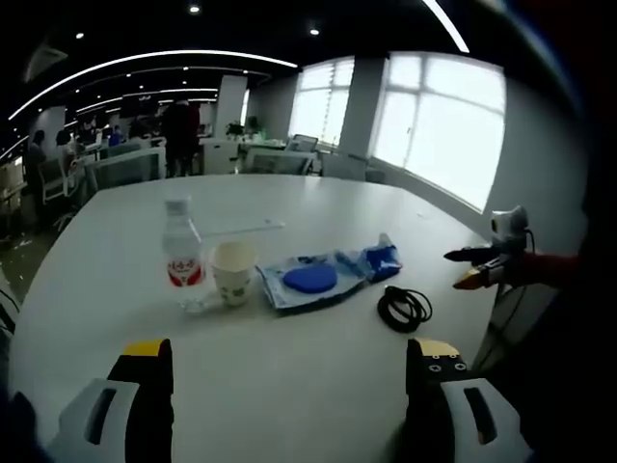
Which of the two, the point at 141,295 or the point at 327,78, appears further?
the point at 327,78

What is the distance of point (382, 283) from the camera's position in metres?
0.423

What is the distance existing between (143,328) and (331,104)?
4.344 metres

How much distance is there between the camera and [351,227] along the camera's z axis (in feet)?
2.092

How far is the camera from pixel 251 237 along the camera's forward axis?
0.498 metres

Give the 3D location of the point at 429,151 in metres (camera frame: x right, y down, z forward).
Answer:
(1.673, -1.198, 2.038)

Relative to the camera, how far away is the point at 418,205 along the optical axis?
106.9 centimetres

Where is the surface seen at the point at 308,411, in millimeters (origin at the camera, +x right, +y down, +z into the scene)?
(12, 204, 191)

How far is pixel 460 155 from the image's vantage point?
165.8 centimetres

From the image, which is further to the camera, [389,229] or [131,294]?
[389,229]

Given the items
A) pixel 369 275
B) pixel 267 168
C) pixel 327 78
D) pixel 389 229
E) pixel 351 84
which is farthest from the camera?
pixel 327 78

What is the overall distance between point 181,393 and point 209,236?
14.65 inches

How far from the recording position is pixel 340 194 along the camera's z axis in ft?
3.029

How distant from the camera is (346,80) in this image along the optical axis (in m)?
2.834

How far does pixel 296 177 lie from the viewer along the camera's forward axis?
3.535 feet

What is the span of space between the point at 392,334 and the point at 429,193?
96.35 inches

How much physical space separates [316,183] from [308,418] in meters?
0.980

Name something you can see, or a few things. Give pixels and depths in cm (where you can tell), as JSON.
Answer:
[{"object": "white strip", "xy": [241, 229], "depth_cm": 52.9}, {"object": "blue disc", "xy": [310, 281], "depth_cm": 37.7}, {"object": "paper cup", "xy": [232, 271]}, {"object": "coiled black cable", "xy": [404, 309]}, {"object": "white table", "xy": [289, 386], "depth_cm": 21.9}, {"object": "water bottle", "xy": [179, 253]}]
